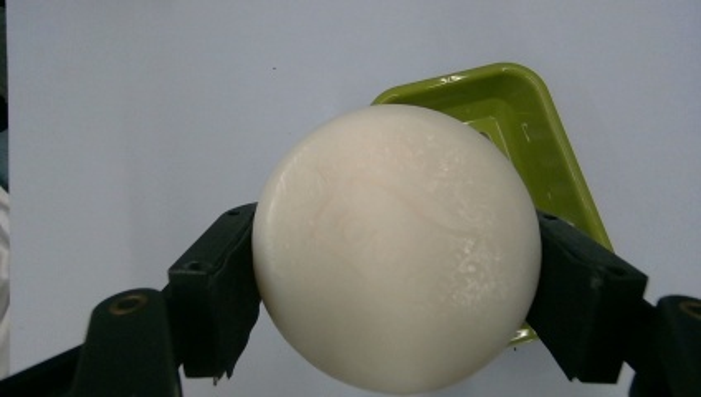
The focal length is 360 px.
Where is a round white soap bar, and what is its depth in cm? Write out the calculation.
Position in the image: (397, 237)
Endpoints: (295, 148), (498, 351)
Size in the image = sqrt((498 - 295)^2 + (351 - 148)^2) = 287 px
Actual size ≈ 5.9 cm
Depth = focal length * actual size / size in the image = 360 * 5.9 / 287 = 7.4 cm
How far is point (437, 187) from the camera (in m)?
0.073
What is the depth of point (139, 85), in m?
0.230
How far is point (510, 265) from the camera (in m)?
0.071
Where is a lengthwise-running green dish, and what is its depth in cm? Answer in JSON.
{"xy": [495, 95], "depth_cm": 19.1}
